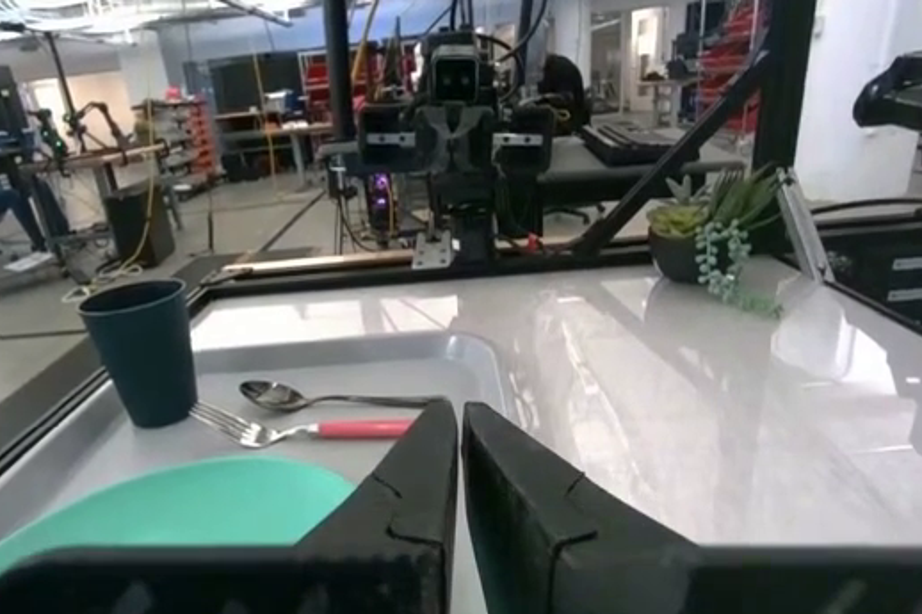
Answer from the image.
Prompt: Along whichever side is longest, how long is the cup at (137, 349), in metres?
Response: 0.117

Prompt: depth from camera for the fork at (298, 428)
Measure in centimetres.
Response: 41.2

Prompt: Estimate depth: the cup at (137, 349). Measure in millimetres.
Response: 432

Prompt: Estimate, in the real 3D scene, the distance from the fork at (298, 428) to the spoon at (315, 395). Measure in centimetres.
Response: 5.6

